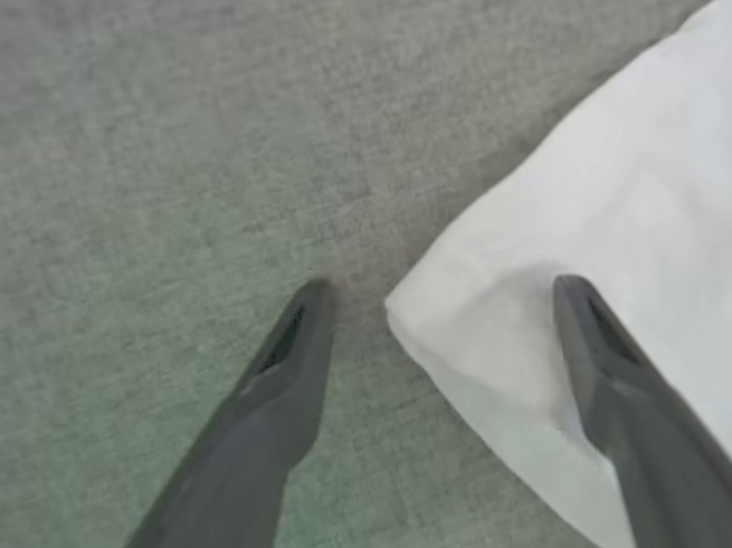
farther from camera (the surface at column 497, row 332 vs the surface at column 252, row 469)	the surface at column 497, row 332
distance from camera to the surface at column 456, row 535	4.4 inches
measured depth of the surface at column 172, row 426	4.4 inches
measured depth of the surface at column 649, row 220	3.8 inches
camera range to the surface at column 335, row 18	4.1 inches
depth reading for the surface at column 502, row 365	4.0 inches
